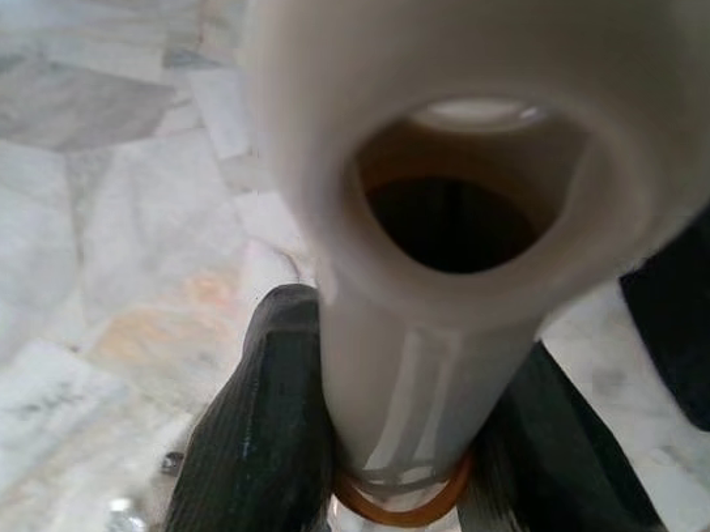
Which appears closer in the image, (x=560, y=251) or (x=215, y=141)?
(x=560, y=251)

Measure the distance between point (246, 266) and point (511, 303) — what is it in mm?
941

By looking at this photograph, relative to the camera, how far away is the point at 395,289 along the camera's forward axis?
63mm

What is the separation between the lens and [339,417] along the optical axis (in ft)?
0.21

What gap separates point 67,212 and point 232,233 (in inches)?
12.43

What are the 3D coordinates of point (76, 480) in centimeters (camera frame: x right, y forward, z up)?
(-39.2, 73.5, -30.2)

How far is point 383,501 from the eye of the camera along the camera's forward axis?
0.07 m

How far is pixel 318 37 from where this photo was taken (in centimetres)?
5.8

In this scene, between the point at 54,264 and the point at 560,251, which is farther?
the point at 54,264

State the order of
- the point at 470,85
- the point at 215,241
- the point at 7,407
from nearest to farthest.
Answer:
the point at 470,85 → the point at 7,407 → the point at 215,241

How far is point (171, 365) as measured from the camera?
85.3 centimetres

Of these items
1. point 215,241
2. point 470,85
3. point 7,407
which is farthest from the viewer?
point 215,241

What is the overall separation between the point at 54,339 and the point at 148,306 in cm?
15.4

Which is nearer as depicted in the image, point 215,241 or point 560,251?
point 560,251

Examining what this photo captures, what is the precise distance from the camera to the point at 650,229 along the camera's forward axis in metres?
0.07

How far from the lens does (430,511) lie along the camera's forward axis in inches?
2.89

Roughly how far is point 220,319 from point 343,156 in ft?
2.90

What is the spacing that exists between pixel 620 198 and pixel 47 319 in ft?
3.22

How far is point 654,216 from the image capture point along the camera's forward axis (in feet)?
0.21

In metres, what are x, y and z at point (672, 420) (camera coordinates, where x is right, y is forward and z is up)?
(0.534, 0.899, -0.260)

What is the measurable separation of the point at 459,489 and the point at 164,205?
1057 mm

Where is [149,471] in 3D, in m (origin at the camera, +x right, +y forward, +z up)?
(-0.294, 0.752, -0.294)

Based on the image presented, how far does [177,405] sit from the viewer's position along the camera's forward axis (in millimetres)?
814
